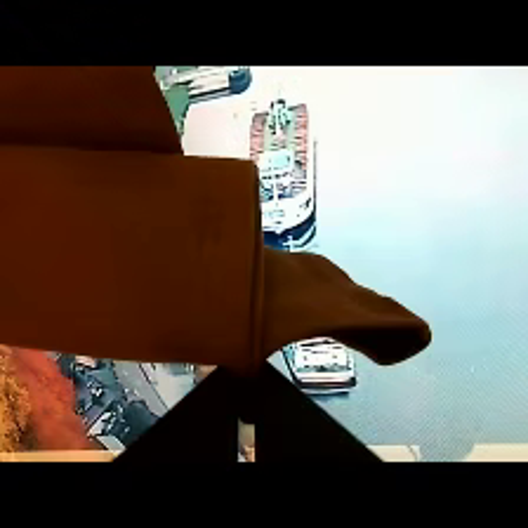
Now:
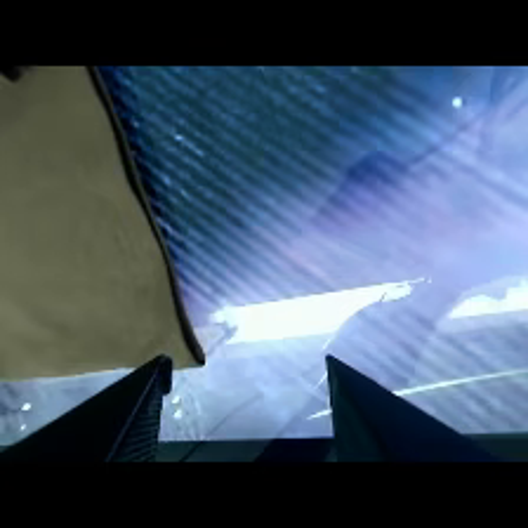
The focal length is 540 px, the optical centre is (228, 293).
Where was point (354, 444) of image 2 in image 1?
on the gripper
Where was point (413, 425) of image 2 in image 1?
on the gripper
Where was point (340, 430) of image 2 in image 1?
on the gripper
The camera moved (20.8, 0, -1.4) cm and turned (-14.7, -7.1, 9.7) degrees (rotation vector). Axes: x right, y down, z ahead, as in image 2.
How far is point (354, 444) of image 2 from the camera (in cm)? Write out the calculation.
In image 1: it moves with the camera, so can't triangulate
Depth ≈ 13.7 cm
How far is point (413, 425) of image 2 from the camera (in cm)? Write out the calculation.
In image 1: it moves with the camera, so can't triangulate
Depth ≈ 11.8 cm
